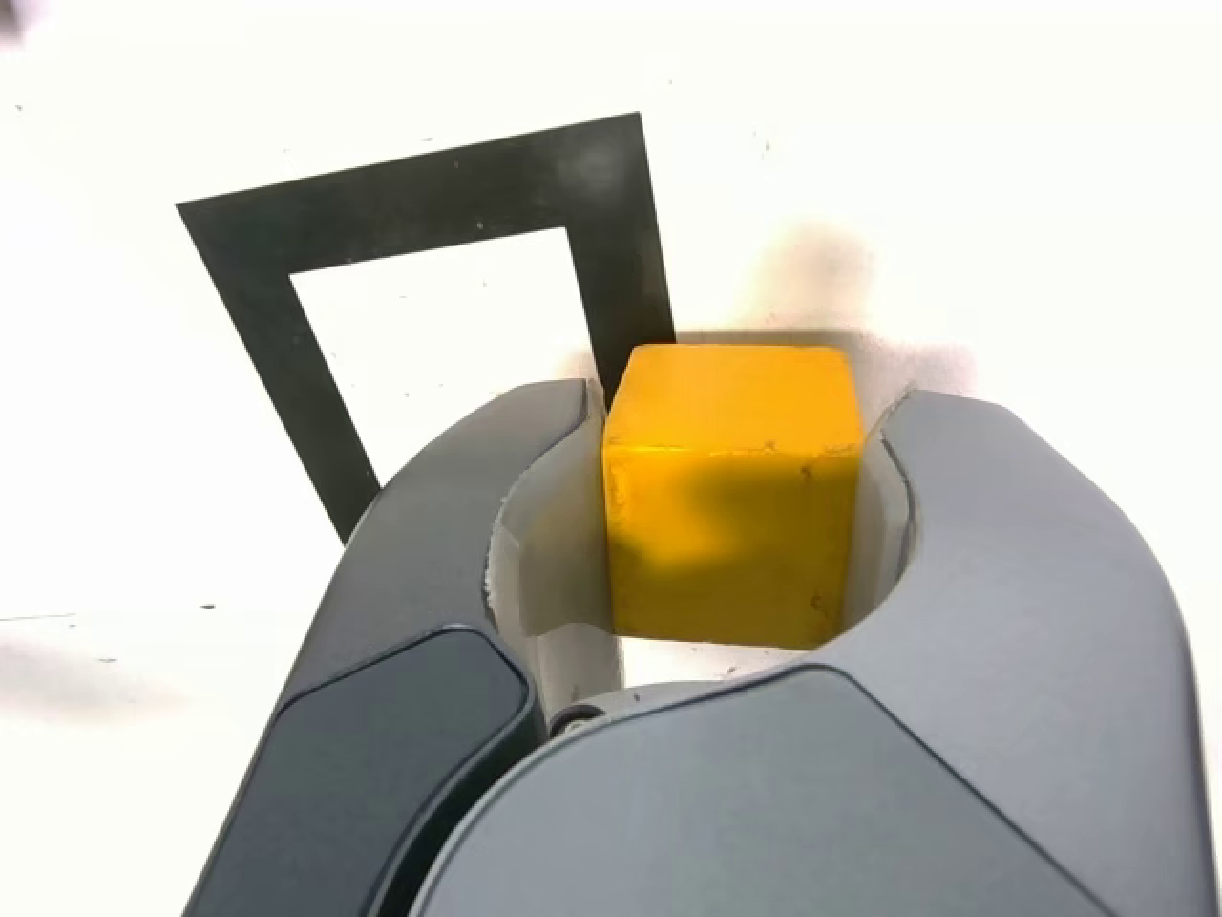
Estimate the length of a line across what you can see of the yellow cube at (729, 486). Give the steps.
True size ≈ 5.4 cm
Edge pixels: (719, 642), (739, 344)
Apparent size = √((739 − 719)² + (642 − 344)²) = 299 px
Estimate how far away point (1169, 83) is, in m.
0.124
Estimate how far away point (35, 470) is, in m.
0.198
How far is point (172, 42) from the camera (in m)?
0.136
